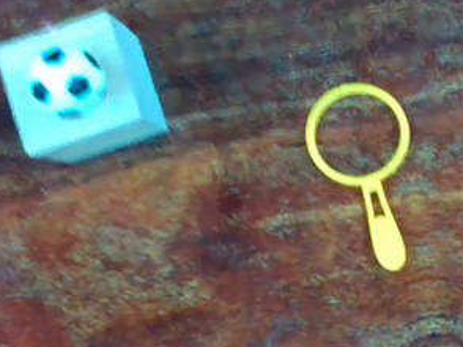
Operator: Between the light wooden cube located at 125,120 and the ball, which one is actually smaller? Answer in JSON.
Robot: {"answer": "ball"}
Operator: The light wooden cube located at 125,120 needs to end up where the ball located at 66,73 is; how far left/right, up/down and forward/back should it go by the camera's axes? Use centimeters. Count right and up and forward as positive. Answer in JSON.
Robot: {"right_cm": -1.8, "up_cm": 1.9, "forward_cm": -3.2}
